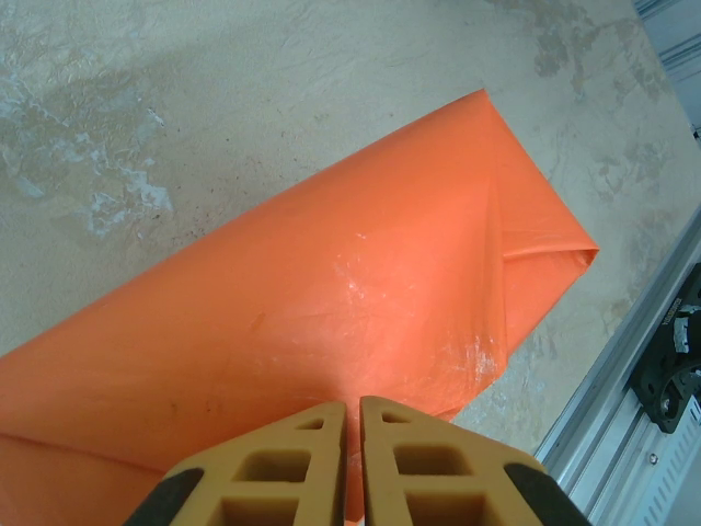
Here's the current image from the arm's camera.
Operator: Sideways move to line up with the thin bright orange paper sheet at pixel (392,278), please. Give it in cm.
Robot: 1.0 centimeters right
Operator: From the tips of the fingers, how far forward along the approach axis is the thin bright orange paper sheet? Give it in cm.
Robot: approx. 2.1 centimeters
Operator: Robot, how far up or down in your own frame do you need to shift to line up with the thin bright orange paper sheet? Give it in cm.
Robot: 2.3 centimeters up
